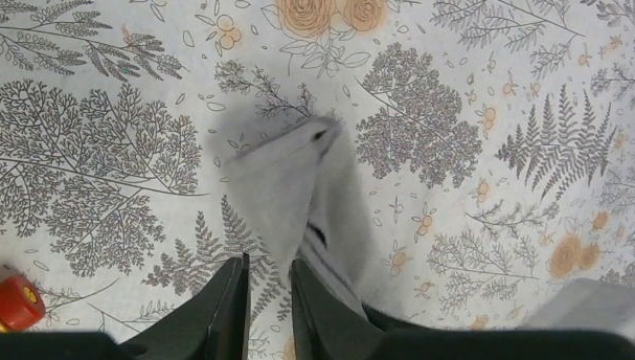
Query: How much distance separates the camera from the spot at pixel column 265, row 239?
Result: about 0.286 metres
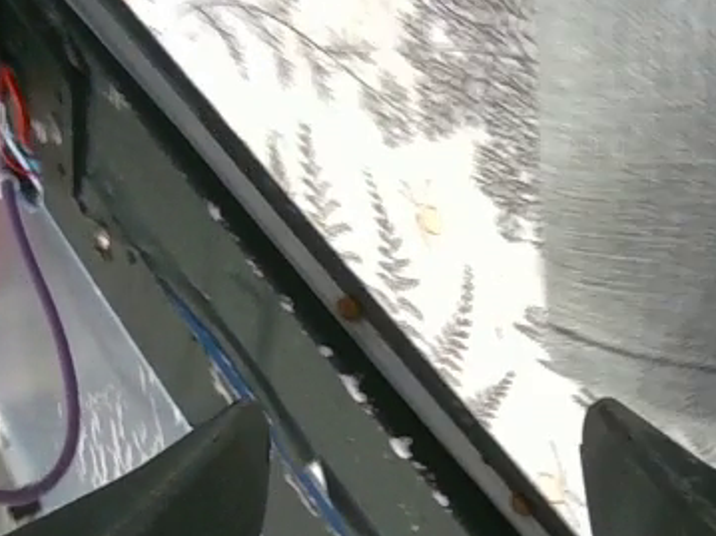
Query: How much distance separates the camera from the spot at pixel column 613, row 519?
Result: about 0.119 metres
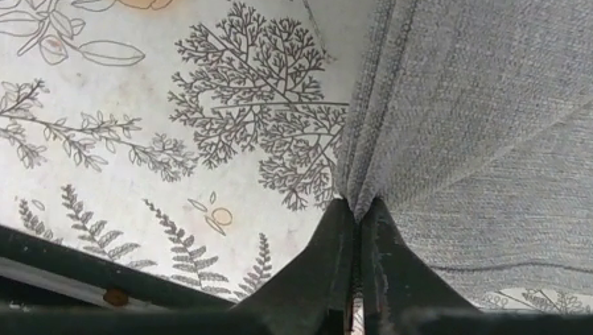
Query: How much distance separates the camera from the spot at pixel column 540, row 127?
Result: about 0.181 metres
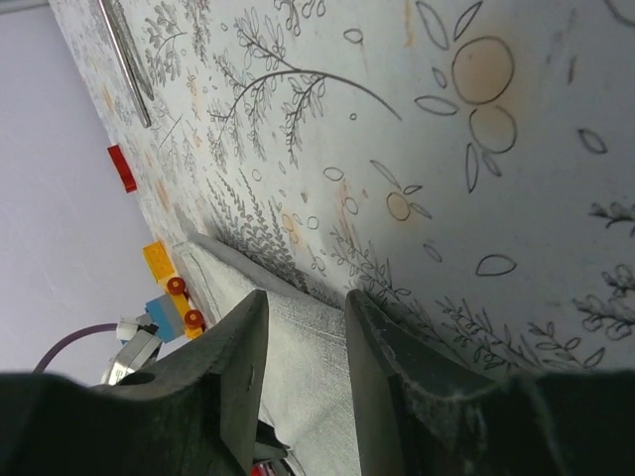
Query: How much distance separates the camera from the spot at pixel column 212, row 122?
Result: about 0.211 metres
